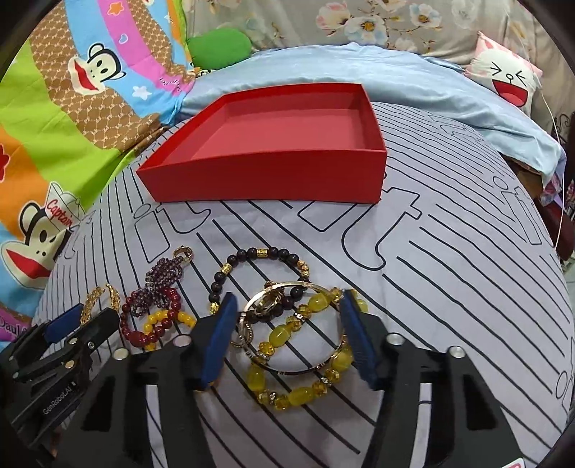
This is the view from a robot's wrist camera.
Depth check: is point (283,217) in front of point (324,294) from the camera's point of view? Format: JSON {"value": false}
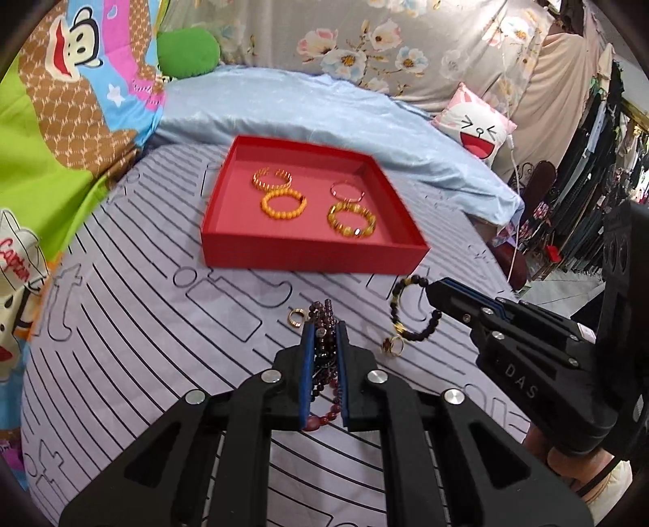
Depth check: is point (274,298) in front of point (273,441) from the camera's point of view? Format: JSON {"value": false}
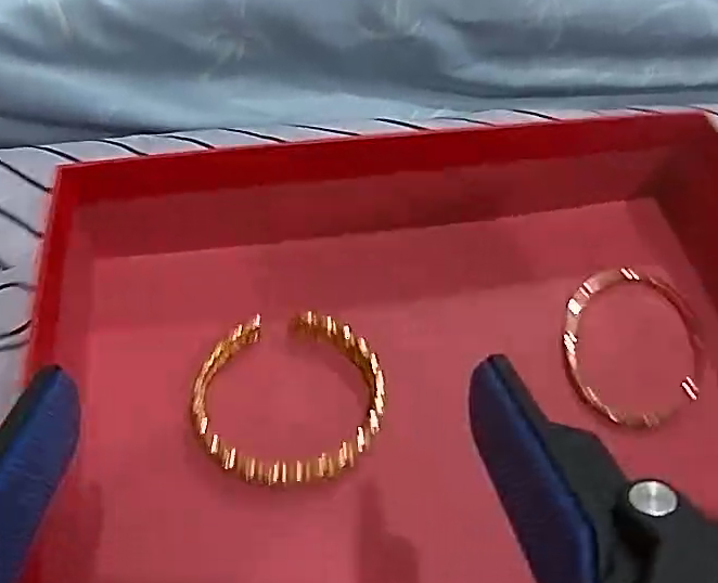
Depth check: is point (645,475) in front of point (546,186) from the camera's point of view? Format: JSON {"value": true}
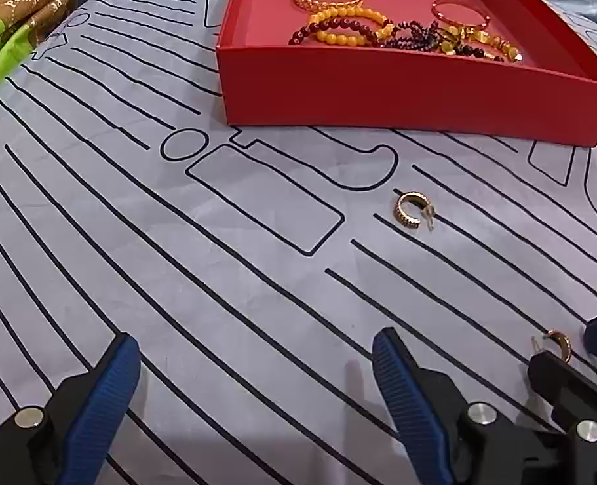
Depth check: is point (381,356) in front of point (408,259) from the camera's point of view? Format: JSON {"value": true}
